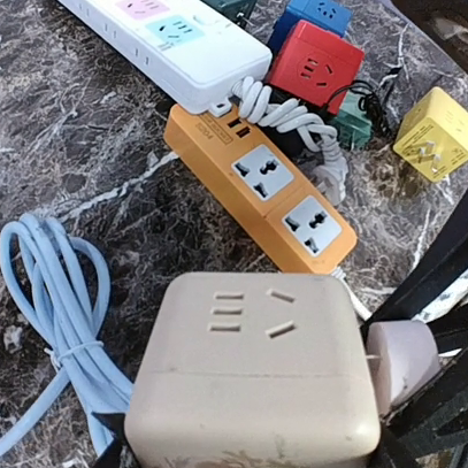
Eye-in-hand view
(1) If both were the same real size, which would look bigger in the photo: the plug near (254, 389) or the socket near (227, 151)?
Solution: the plug
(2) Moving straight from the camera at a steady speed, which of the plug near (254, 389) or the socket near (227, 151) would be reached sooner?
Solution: the plug
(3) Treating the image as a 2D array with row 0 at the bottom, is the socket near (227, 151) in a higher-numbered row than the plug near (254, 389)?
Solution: yes
